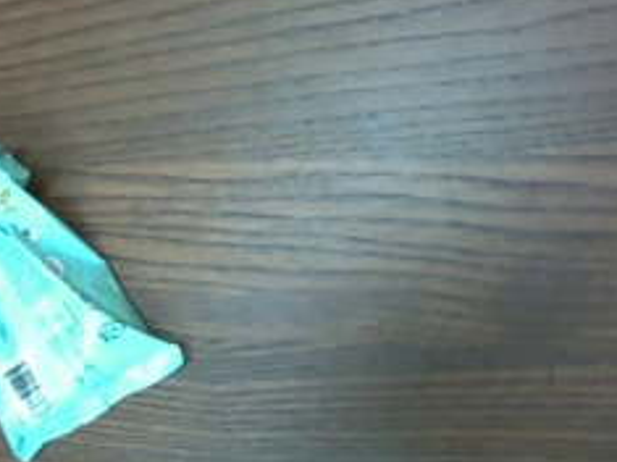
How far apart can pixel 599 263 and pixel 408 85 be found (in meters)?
0.097

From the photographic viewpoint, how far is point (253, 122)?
0.356 metres

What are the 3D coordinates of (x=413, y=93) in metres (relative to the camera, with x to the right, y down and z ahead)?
(0.039, -0.054, 0.351)

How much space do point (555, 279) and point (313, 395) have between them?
3.99 inches

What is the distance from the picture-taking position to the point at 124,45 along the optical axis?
36.0 centimetres

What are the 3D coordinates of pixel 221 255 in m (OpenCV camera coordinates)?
(-0.037, 0.010, 0.358)

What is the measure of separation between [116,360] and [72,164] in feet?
0.293

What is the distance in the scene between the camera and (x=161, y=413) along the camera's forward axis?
1.180 ft

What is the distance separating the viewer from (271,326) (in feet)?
1.167

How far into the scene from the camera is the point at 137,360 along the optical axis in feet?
1.127

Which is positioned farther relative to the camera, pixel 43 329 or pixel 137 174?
pixel 137 174

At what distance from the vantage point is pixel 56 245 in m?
0.338

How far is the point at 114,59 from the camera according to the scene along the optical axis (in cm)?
36.1

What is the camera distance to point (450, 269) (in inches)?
13.78

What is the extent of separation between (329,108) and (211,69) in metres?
0.052

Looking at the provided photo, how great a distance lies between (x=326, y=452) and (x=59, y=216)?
151 mm

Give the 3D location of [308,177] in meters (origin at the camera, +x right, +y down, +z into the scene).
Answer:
(-0.002, -0.022, 0.354)

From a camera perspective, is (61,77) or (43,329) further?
(61,77)

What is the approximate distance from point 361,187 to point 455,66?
58 mm

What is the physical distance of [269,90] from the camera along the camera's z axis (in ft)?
1.166
